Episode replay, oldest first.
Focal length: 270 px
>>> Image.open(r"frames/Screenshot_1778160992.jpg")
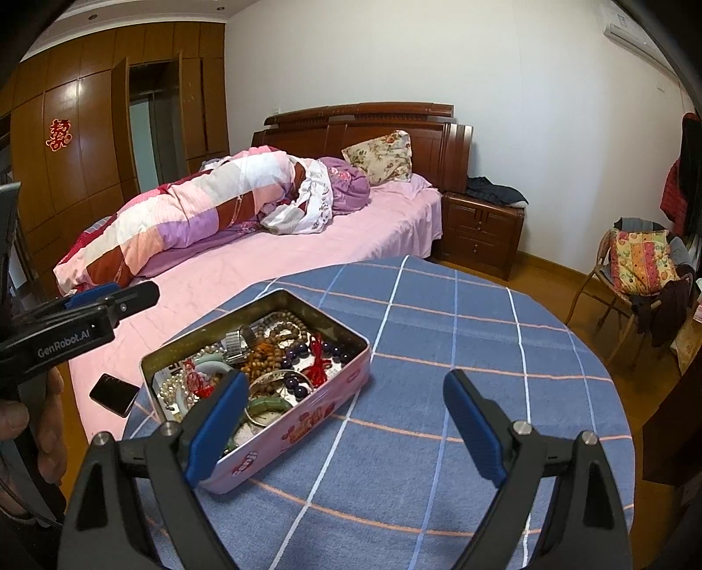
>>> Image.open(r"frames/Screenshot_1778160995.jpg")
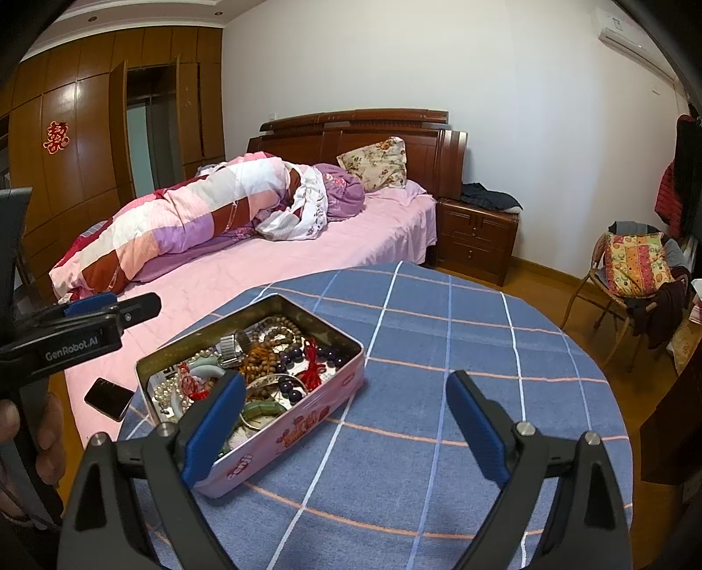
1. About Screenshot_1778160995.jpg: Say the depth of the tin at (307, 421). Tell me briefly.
21.1cm from the camera.
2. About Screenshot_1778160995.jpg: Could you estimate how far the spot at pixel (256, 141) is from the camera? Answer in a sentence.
I'd estimate 222.8cm.
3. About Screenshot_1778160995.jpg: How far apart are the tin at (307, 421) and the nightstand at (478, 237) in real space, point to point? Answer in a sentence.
That's roughly 159.7cm.
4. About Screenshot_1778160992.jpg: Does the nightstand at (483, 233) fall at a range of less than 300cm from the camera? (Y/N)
Y
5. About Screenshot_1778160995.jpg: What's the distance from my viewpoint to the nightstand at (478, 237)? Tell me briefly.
Looks like 146.4cm.
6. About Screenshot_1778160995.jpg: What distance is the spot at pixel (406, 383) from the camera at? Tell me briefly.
About 26.5cm.
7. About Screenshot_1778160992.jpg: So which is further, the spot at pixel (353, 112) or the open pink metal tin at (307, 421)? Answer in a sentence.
That's the spot at pixel (353, 112).
